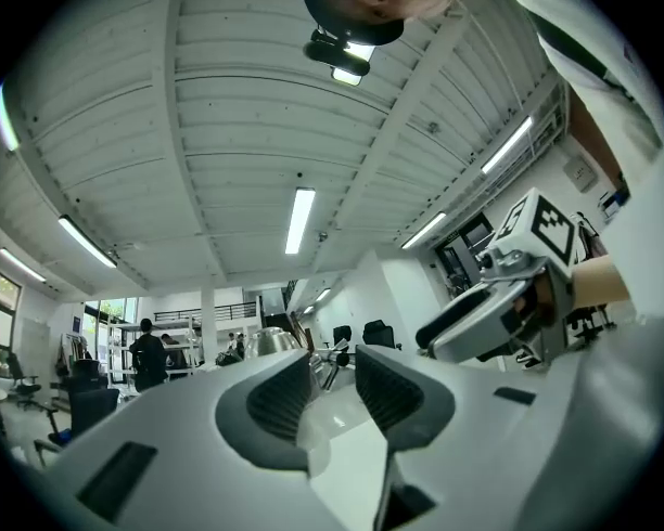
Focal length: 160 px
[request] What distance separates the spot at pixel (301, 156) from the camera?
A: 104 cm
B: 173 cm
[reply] B: 173 cm
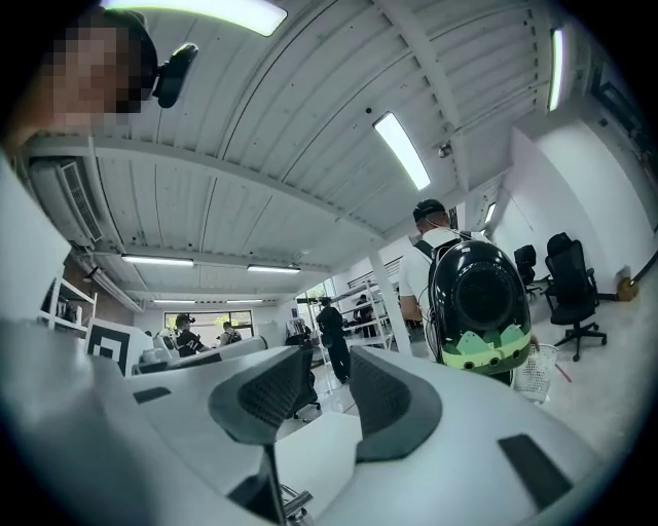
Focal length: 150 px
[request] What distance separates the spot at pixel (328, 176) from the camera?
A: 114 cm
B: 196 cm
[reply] B: 196 cm
